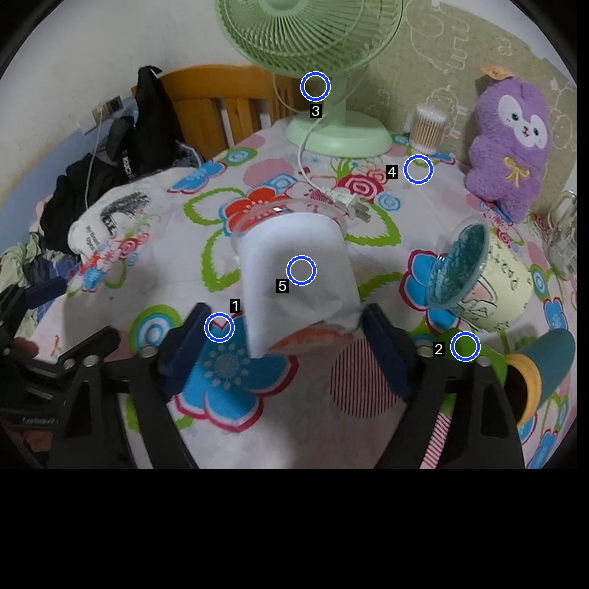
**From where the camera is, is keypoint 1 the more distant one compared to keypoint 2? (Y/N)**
Y.

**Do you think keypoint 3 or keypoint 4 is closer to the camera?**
keypoint 4

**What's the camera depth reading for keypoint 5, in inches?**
4.0

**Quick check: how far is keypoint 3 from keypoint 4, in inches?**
10.8

